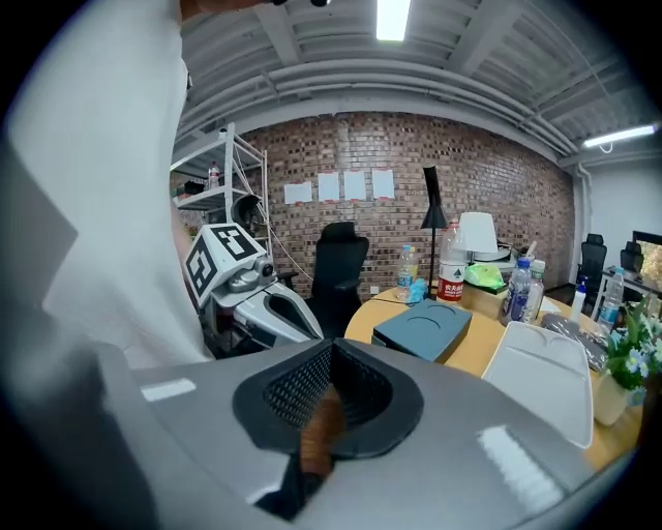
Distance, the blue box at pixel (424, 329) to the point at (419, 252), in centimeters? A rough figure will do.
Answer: 135
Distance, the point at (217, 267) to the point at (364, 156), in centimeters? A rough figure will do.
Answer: 164
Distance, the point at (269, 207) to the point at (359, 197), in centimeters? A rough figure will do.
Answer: 93
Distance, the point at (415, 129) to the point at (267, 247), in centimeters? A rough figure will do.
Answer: 195
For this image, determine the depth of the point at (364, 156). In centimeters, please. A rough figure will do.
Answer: 132
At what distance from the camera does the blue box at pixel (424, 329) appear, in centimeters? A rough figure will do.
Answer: 31
